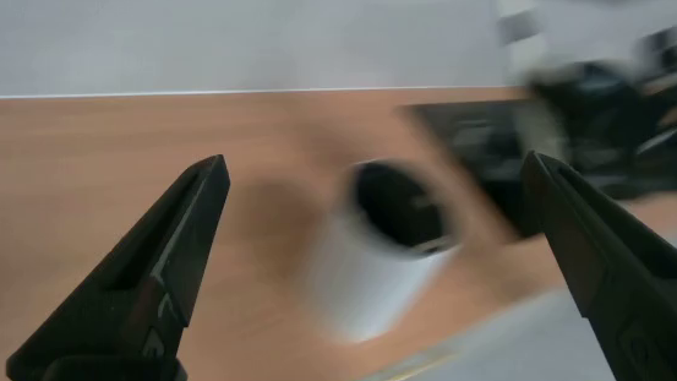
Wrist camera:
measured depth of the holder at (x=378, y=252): 39.5 centimeters
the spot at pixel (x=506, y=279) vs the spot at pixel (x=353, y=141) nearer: the spot at pixel (x=506, y=279)
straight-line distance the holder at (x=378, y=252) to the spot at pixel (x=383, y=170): 12.0 centimeters
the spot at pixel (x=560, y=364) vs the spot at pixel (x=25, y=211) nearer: the spot at pixel (x=25, y=211)
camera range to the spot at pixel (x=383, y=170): 47.7 centimeters
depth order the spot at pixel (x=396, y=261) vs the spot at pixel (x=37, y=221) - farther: the spot at pixel (x=37, y=221)
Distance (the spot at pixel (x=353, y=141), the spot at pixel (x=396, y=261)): 44.8 centimeters
